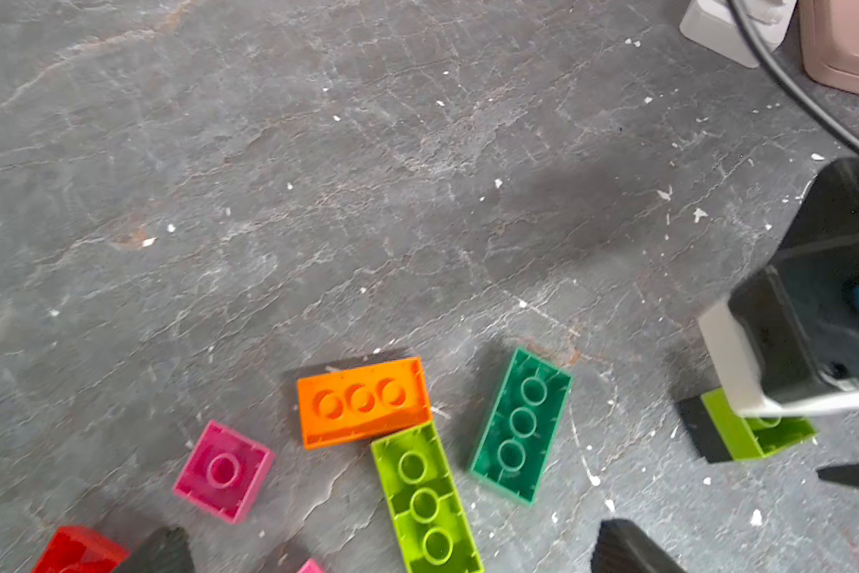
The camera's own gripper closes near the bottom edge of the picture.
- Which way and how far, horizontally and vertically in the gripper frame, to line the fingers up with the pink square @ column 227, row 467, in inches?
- Left by 3 in, down by 3 in
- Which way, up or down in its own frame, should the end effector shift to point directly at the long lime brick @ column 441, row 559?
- Down
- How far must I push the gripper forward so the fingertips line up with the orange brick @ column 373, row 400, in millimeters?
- Roughly 134 mm
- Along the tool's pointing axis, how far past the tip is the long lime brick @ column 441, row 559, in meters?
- Roughly 0.08 m
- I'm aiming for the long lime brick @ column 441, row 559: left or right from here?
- Right
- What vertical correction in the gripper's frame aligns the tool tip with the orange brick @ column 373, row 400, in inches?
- Down by 3 in
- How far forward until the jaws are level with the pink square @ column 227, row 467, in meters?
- Roughly 0.10 m
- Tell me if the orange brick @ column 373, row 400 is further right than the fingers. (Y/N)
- N
